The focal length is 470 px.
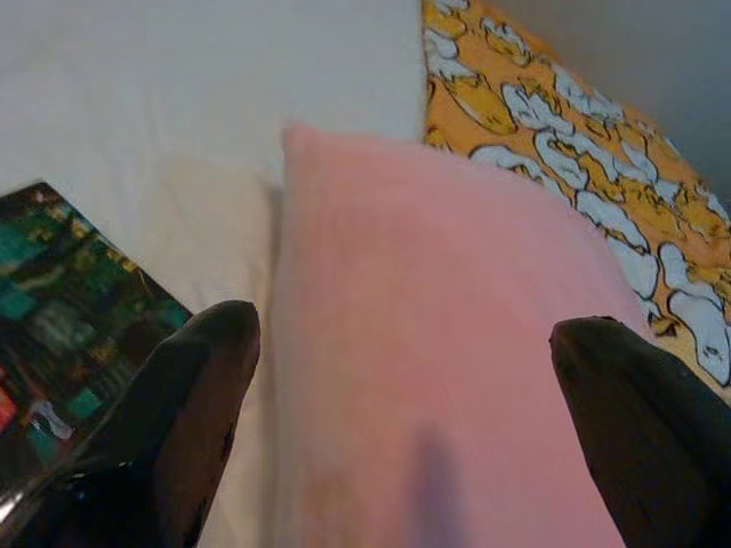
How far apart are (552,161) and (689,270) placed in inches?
8.93

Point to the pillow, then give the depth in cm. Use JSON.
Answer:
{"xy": [446, 341], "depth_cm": 19.5}

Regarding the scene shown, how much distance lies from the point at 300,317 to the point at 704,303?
544 mm

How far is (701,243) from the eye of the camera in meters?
0.67

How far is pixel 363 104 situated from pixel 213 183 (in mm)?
228

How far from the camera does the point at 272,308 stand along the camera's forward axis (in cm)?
29.0

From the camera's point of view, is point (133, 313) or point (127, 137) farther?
point (127, 137)

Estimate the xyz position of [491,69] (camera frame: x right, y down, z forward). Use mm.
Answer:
(182, -304, 687)

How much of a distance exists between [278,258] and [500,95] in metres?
0.48

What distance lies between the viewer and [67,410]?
0.21 metres

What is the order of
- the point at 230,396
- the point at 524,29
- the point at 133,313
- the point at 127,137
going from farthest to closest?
the point at 524,29
the point at 127,137
the point at 133,313
the point at 230,396

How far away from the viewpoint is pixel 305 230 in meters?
0.27

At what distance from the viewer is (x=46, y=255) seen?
0.24m

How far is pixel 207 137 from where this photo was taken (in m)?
0.35

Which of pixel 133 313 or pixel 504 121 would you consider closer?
pixel 133 313

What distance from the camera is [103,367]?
0.752ft

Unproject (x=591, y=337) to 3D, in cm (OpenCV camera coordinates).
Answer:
(4.3, 1.2, 9.0)

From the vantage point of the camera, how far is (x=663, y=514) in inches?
2.69
